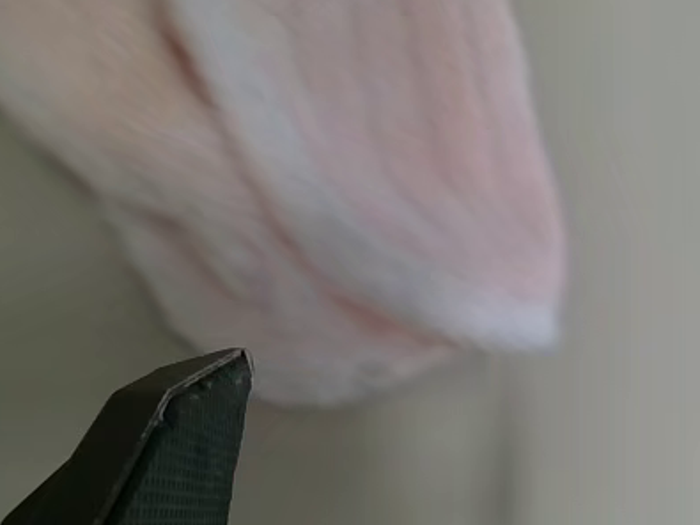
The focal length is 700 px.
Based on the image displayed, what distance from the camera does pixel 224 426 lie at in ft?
0.296

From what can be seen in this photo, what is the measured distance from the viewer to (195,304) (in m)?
0.109

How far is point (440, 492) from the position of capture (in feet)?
0.503

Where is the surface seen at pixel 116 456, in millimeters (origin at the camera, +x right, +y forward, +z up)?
(-22, 67, -18)

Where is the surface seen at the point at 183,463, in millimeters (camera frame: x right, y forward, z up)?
(-18, 75, -22)

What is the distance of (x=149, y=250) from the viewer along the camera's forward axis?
105mm

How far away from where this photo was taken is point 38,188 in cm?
9.7

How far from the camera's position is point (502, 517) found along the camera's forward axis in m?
0.169

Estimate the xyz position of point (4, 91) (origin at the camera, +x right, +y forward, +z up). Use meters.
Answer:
(-0.043, 0.095, 0.021)

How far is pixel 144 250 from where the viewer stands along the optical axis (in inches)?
4.13

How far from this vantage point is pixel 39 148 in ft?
0.319

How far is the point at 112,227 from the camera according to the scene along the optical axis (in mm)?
102
